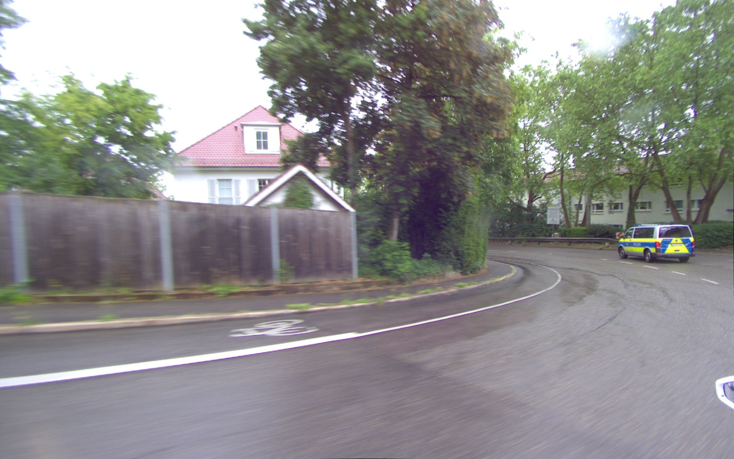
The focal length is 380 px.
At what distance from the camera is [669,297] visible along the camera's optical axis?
9.44 m

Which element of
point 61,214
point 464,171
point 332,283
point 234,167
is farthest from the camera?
point 234,167

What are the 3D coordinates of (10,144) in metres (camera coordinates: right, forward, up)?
(-9.84, 10.29, 2.30)

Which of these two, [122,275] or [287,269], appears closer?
[122,275]

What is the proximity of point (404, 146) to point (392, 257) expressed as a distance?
3184 mm

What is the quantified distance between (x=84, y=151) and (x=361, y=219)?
11.3 metres

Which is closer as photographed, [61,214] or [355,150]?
[61,214]

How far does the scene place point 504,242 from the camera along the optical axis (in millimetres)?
42587

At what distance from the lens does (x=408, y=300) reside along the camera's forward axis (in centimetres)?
913

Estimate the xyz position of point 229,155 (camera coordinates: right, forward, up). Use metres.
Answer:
(-8.29, 22.27, 4.36)

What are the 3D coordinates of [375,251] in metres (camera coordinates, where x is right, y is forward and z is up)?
(0.18, 11.50, -0.58)

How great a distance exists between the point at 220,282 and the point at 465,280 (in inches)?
289

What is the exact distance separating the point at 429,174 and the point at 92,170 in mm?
14471

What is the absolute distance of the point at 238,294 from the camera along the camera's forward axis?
819 centimetres

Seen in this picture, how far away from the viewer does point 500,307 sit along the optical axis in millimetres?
8235

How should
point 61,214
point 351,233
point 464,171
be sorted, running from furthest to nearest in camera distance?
point 464,171 → point 351,233 → point 61,214

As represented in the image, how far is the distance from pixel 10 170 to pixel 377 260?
31.3 feet

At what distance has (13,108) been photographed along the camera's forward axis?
9.35 meters

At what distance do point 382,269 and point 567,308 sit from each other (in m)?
5.11

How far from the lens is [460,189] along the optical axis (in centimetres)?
1200

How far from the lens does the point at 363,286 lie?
10236 millimetres

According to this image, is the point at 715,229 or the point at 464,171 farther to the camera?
the point at 715,229

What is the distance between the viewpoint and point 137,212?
744 centimetres
